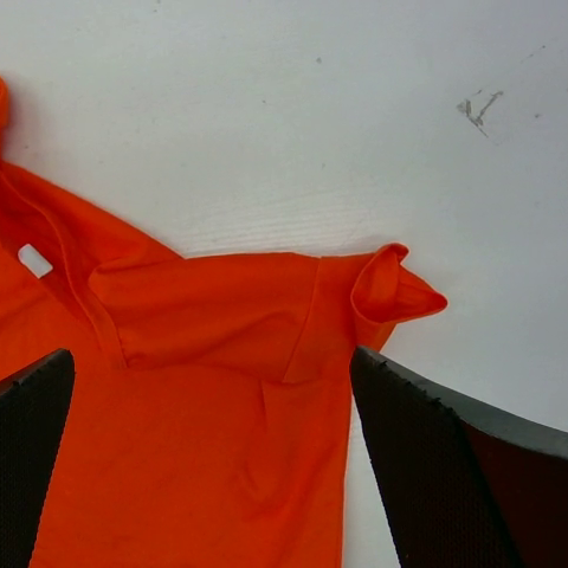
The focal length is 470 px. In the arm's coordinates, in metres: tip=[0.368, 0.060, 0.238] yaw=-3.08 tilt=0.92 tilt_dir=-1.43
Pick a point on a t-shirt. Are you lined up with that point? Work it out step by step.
T-shirt: at (202, 456)
Where the gripper would land if it went straight down: (241, 326)
Offset right in the picture ~ -0.032 m
Offset up in the picture ~ -0.106 m
Picture right, in the arm's axes = (cos(yaw), sin(yaw)) = (cos(-3.08), sin(-3.08)) = (-0.998, -0.062)
Picture up, in the arm's axes = (-sin(yaw), cos(yaw)) = (0.062, -0.998)
Move = offset right * picture right + offset up * picture up = -0.032 * (-0.998, -0.062) + (-0.106) * (0.062, -0.998) = (0.025, 0.108) m
New position = tip + move = (0.368, 0.060) + (0.025, 0.108) = (0.393, 0.168) m
Length of the move = sqrt(0.025**2 + 0.108**2) = 0.111 m
Lined up (within 0.02 m)? 0.111 >= 0.02, so no
